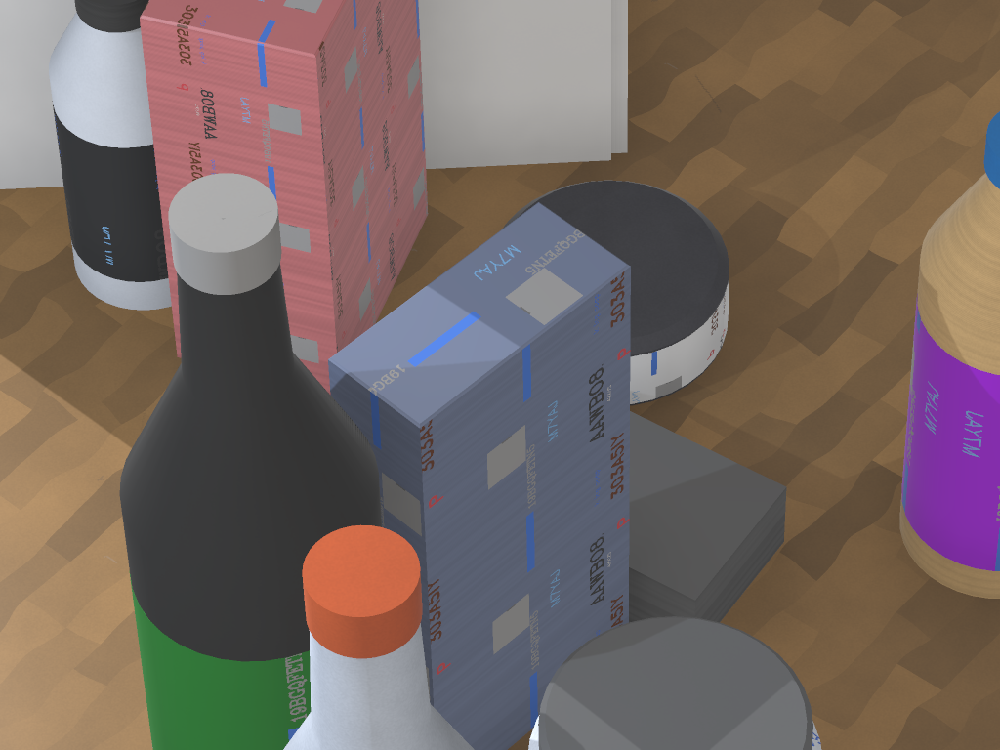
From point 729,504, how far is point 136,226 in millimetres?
238

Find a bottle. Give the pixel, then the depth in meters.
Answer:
(234,487), 1.234 meters

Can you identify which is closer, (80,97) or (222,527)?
(222,527)

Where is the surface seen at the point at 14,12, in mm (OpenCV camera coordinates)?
(-173, -129, 1545)

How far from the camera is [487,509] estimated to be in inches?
52.65

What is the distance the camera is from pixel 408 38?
4.977 ft

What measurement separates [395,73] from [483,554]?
229 millimetres

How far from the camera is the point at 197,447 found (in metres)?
1.232

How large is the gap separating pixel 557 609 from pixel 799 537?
4.82 inches

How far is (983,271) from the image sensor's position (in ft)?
4.504

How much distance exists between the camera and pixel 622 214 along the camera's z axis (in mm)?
1550

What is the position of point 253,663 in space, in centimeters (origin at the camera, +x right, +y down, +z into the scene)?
(-7.2, 8.5, 127.5)

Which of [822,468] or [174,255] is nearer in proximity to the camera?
[174,255]

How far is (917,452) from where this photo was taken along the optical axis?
144.9 cm

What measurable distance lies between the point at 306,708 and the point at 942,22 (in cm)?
49.0

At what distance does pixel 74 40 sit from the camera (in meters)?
1.497

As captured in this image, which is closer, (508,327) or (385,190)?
(508,327)

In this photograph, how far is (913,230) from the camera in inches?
62.59
